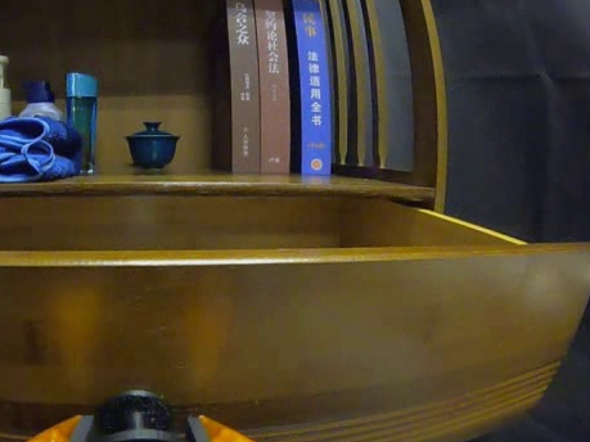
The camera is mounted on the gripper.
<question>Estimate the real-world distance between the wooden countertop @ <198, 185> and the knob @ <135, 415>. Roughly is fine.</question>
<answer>22 cm</answer>
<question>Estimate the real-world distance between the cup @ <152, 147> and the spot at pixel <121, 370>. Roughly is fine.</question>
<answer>43 cm</answer>
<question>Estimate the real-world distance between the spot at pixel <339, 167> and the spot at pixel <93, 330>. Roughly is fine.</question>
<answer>47 cm</answer>
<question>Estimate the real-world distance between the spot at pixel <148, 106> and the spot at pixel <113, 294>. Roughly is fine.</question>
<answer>56 cm</answer>
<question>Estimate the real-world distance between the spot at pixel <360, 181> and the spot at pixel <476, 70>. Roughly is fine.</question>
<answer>74 cm</answer>
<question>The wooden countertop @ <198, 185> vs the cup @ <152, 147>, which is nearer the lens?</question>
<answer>The wooden countertop</answer>
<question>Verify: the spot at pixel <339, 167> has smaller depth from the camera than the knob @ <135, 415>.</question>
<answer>No</answer>
